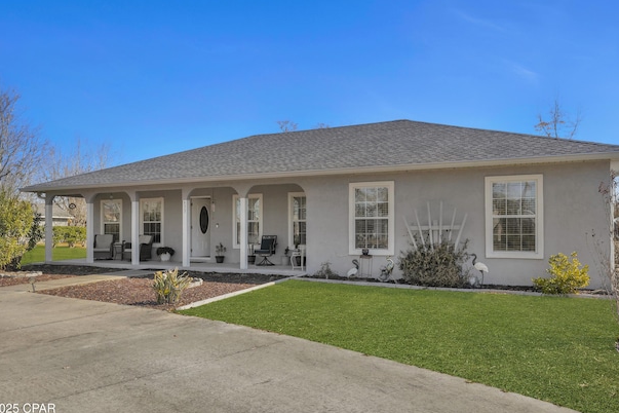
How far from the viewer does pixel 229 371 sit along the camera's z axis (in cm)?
448

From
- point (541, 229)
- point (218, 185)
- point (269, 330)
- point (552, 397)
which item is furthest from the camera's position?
point (218, 185)

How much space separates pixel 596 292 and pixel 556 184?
93.1 inches

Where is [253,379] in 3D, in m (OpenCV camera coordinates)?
(-0.54, 1.67, 4.23)

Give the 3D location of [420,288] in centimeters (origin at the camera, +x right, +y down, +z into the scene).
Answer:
(250, 184, 988)

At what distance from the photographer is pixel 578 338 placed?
563cm

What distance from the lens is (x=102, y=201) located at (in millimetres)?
17809

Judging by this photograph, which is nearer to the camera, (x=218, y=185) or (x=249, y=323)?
(x=249, y=323)

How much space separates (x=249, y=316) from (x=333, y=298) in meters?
2.12

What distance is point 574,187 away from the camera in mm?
9378

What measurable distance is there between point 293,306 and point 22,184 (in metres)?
31.1

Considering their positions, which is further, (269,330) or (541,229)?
(541,229)

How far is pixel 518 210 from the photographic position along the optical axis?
9.85 m

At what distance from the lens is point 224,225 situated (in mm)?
15070

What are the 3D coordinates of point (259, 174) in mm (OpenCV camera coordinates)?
(-1346, -865, 11788)

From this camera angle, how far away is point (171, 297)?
8.20 meters

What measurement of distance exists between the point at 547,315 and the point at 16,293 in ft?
34.9

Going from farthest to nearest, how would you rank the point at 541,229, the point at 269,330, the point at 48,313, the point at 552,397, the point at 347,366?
the point at 541,229 → the point at 48,313 → the point at 269,330 → the point at 347,366 → the point at 552,397

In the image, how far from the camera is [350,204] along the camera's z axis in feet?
37.3

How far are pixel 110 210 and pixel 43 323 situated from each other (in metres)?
11.7

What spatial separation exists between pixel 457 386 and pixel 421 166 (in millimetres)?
6761

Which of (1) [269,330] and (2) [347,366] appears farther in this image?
(1) [269,330]

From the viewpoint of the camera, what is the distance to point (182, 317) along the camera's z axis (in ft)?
23.1
